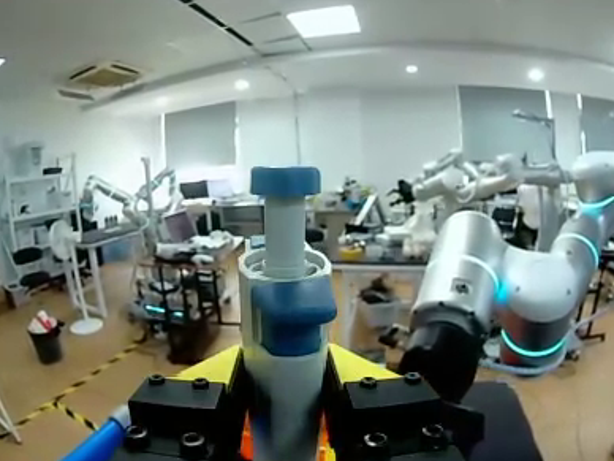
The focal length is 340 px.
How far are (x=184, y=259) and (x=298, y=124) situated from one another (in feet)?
13.00

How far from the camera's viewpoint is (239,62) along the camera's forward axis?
3.63 m

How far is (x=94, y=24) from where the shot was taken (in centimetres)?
196.2

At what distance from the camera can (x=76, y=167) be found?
423.8 cm

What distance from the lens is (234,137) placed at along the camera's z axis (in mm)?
5661

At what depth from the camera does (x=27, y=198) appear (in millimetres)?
3368

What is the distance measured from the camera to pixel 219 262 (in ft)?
6.45

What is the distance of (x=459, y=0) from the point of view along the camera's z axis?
2090 mm

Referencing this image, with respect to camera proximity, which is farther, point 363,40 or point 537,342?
point 363,40

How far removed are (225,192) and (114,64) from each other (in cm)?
315.7

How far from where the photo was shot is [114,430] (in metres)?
0.24

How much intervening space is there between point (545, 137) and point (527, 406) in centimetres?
465.9

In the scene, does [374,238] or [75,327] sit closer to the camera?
[374,238]

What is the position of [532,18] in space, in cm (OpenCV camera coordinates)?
(213.2, -190.9, 210.2)

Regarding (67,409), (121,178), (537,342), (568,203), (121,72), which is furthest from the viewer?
(121,178)

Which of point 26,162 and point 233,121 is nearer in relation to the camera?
point 26,162

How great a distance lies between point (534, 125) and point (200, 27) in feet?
16.38

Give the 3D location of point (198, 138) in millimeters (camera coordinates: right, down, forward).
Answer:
(-1996, -1706, 5845)

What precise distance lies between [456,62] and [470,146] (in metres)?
1.56

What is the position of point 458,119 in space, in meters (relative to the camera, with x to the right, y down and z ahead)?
(2.383, -1.699, 4.671)

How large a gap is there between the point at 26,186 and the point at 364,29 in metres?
4.63

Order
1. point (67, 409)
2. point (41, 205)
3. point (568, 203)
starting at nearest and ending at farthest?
point (67, 409) → point (41, 205) → point (568, 203)

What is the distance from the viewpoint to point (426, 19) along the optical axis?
2.56m
